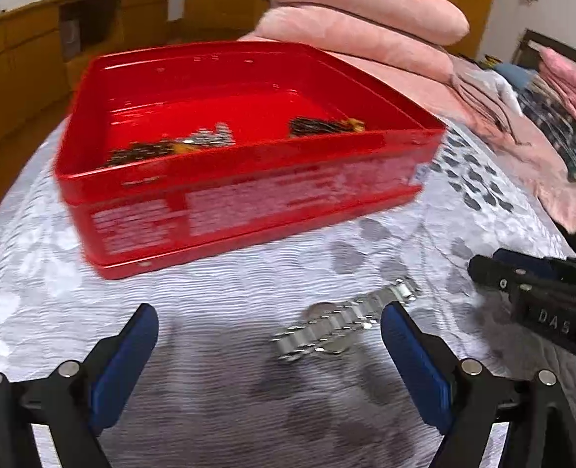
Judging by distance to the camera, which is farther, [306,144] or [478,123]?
[478,123]

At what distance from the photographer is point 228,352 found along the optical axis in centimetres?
13.0

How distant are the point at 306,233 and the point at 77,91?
0.186 metres

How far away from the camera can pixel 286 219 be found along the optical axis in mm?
171

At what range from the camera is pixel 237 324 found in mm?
141

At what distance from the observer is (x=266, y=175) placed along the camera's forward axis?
5.52 inches

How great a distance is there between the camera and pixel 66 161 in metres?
0.112

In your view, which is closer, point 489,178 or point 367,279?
point 367,279

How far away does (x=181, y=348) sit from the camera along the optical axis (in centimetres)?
12.7

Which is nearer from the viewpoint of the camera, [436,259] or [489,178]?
[436,259]

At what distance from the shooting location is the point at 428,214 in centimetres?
22.5

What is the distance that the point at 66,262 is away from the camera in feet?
0.464

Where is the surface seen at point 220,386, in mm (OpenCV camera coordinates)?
(-29, 67, 118)

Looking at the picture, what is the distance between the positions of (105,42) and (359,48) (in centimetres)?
175.7

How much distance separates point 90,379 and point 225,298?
0.090m

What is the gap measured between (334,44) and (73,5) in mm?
1604

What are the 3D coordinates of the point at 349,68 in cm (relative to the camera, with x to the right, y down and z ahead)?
(6.3, -16.5, 26.7)

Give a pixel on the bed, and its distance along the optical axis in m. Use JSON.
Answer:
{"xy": [220, 403], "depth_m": 0.112}
